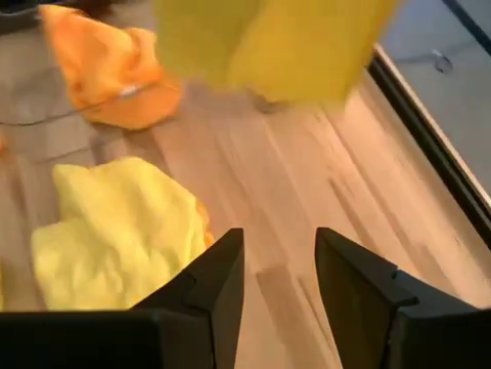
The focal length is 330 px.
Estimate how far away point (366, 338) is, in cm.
7.0
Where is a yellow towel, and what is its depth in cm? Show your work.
Location: (129, 236)
Endpoints: (31, 243), (206, 225)
Apparent size = √((206 - 31)² + (243 - 225)²) = 176 px
Actual size ≈ 18.0 cm
Distance from the camera = focal length × actual size / apparent size = 330 × 18.0 / 176 = 33.8 cm
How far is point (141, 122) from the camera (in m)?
0.43
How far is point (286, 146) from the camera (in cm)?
44.6
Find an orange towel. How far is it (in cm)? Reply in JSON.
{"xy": [108, 63], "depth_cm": 38.9}
